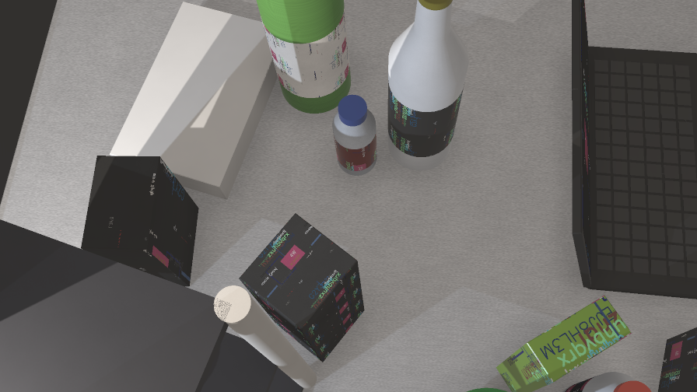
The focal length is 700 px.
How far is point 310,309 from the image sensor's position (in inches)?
22.04

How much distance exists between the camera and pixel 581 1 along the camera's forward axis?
2.248ft

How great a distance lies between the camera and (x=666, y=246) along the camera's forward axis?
0.765 meters

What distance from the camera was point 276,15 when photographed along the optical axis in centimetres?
67.3

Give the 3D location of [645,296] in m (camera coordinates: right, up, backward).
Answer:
(0.323, -0.110, -0.759)

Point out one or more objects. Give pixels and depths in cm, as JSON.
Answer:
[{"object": "laptop", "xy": [634, 166], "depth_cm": 79.8}, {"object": "box", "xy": [141, 217], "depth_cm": 65.7}]

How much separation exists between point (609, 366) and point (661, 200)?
197mm

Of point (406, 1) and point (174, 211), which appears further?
point (406, 1)

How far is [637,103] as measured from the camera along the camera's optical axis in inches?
32.57

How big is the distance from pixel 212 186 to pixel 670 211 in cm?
51.4

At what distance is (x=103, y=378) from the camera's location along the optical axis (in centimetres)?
36.9

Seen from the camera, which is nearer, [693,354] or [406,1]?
[693,354]

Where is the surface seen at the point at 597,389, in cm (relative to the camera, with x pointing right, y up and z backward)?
(21.8, -16.9, -61.1)

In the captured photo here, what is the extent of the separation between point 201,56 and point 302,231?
355 millimetres

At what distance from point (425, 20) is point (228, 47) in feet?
1.111

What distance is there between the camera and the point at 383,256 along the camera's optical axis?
78.9 cm

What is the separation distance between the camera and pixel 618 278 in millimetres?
756

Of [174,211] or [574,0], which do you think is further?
[174,211]
